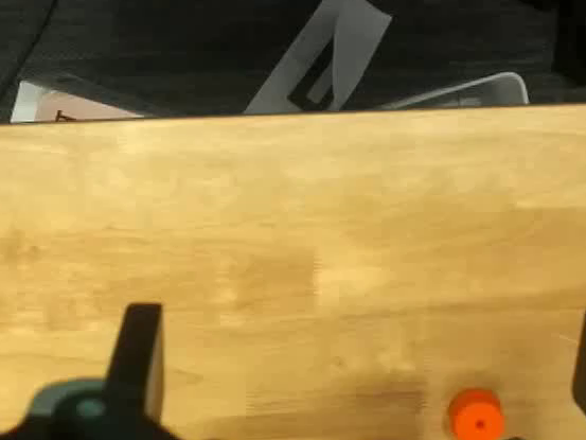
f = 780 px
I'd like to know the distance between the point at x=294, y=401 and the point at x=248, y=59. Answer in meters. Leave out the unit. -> 0.867
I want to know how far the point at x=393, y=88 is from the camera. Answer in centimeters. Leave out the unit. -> 138.1
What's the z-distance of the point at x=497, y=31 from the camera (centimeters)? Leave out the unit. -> 138.8
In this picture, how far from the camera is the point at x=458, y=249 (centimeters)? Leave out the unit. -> 56.7
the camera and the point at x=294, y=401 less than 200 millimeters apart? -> No.
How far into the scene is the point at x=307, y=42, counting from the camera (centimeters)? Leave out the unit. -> 132.2
